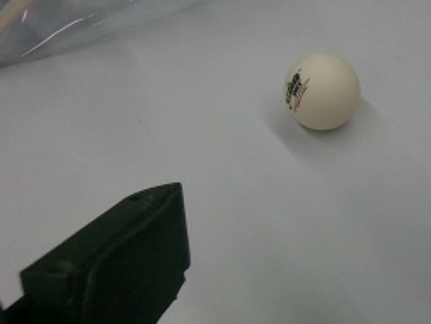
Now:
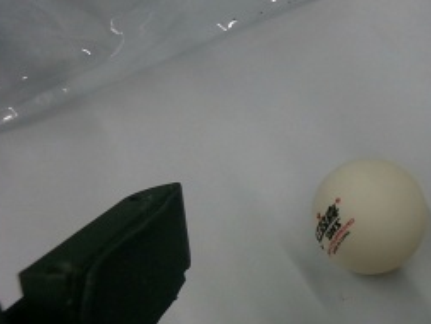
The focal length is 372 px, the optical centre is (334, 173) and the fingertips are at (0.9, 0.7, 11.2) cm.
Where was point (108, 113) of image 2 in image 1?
[134, 43]
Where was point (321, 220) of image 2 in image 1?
[289, 85]
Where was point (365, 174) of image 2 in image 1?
[318, 56]
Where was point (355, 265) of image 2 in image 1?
[312, 114]
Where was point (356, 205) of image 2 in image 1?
[312, 71]
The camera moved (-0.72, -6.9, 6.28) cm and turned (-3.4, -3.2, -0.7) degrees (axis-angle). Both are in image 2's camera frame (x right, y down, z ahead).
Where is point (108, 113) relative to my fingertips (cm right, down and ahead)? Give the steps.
In image 1: (134, 43)
Lens distortion: small
Without the rotation = (134, 43) rotated by (3.4, 3.2, 0.7) degrees = (158, 19)
Shift in y = 19 − 113 = -94 px
Pixels from centre = 19 − 173 = -154 px
Depth = (focal length × move down − pixels from centre × move ahead) ÷ shift = (372 × (-6.9) − (-154) × 6.28) ÷ (-94) = (-2566.8 − (-967.12)) ÷ (-94) = -1599.68 ÷ (-94) = 17.0 cm
Right of the camera ≈ -10.5 cm
Down from the camera ≈ -2.8 cm
From the fingertips = (right, down, depth) − fingertips = (-10.5, -2.8, 17.0) − (0.9, 0.7, 11.2) = (-11.4, -3.5, 5.8) cm
Between the fingers? no
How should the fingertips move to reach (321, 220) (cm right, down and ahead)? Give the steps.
In image 1: (289, 85)
Lens distortion: small
Without the rotation = (289, 85) rotated by (3.4, 3.2, 0.7) degrees = (311, 61)
Shift in y = 61 − 220 = -159 px
Pixels from centre = 61 − 173 = -112 px
Depth = (focal length × move down − pixels from centre × move ahead) ÷ shift = (372 × (-6.9) − (-112) × 6.28) ÷ (-159) = (-2566.8 − (-703.36)) ÷ (-159) = -1863.44 ÷ (-159) = 11.7 cm
Right of the camera = (x − centre x) × depth ÷ focal length = (321 − 334) × 11.7 ÷ 372 = -0.4 cm
Down from the camera = (y − centre y) × depth ÷ focal length = (220 − 173) × 11.7 ÷ 372 = 1.5 cm
From the fingertips = (right, down, depth) − fingertips = (-0.4, 1.5, 11.7) − (0.9, 0.7, 11.2) = (-1.3, 0.8, 0.5) cm
Between the fingers? yes
